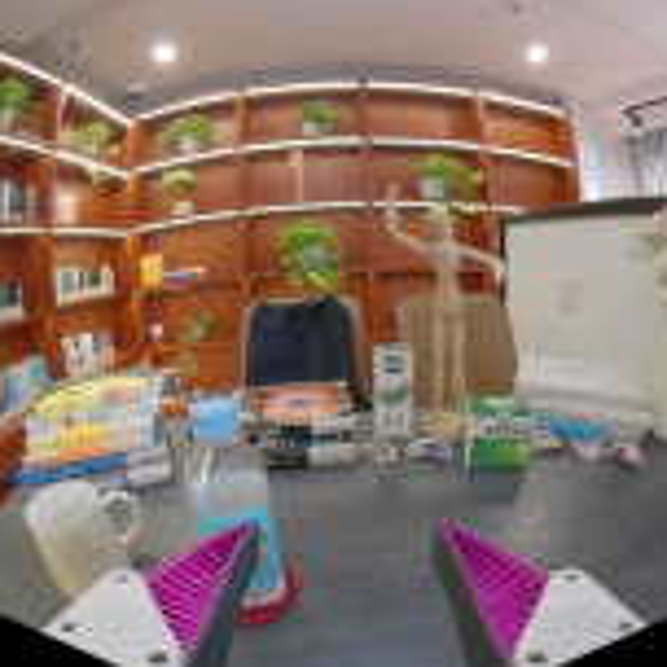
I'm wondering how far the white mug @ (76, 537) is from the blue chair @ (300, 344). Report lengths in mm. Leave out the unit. 926
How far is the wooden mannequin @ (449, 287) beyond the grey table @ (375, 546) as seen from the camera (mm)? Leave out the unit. 178
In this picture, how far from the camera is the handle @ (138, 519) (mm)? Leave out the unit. 307
